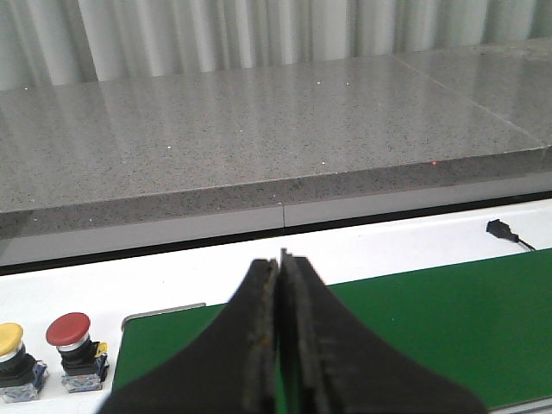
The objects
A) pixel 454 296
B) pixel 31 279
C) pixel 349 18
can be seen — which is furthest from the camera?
pixel 349 18

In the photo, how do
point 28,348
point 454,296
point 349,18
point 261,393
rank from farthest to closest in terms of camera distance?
point 349,18
point 28,348
point 454,296
point 261,393

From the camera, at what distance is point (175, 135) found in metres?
0.735

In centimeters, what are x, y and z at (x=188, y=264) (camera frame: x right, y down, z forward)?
(-12.0, 10.4, 57.7)

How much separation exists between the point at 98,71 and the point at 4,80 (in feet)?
0.783

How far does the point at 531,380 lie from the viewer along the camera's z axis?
31.7cm

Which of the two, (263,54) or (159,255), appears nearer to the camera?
(159,255)

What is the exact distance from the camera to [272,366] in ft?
0.283

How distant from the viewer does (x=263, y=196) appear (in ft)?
1.906

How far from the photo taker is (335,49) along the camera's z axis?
1.135 metres

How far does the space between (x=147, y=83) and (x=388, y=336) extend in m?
0.897

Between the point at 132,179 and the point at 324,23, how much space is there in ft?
2.390

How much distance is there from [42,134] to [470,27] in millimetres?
1083

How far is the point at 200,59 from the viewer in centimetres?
109.8

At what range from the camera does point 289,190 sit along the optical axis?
58.1 centimetres

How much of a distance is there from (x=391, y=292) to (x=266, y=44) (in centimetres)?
86.3

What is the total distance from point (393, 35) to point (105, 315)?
1.002 metres

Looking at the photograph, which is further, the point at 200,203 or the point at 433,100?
the point at 433,100

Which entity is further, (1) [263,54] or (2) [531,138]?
(1) [263,54]

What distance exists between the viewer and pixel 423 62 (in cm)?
106.0

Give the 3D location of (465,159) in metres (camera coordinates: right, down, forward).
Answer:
(0.262, -0.039, 0.591)

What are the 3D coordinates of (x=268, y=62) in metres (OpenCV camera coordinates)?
(-0.022, -0.337, 1.139)

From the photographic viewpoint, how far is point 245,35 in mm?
1075
